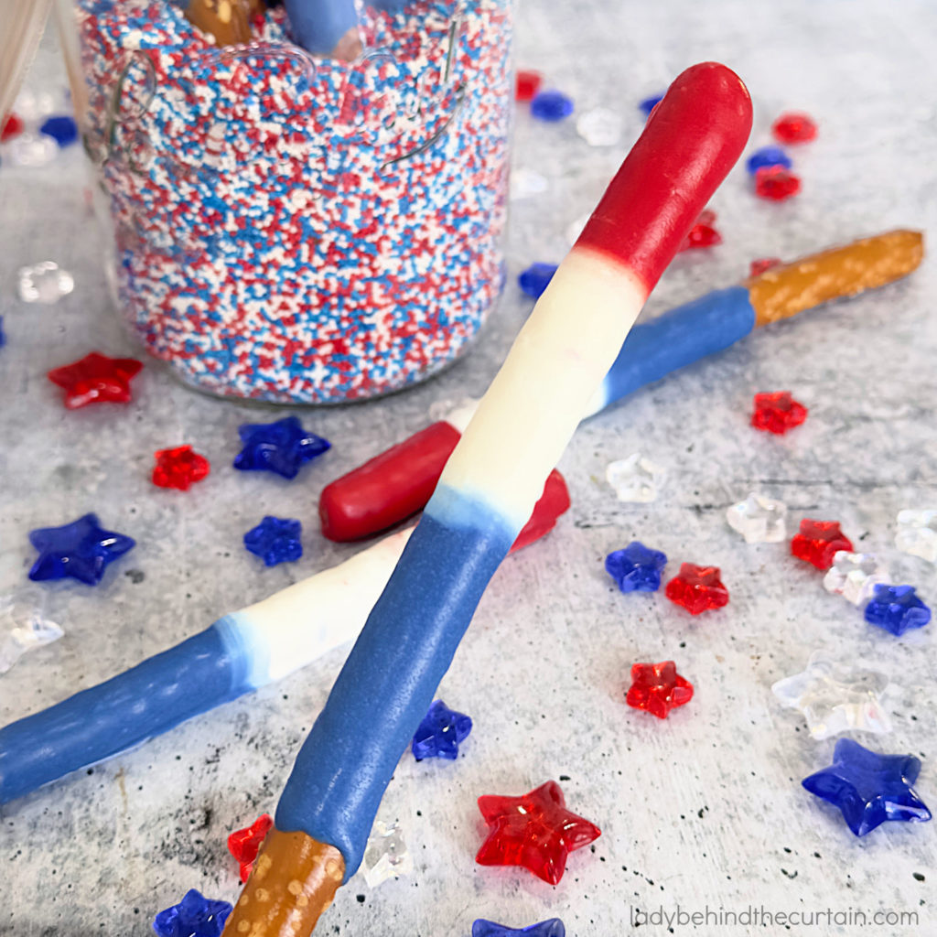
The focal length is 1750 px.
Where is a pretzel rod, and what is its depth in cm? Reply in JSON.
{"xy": [632, 371], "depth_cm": 44.0}
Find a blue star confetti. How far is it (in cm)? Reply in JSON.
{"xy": [869, 787], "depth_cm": 35.5}
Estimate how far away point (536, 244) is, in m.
0.52
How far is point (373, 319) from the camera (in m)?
0.42
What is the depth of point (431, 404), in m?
0.45
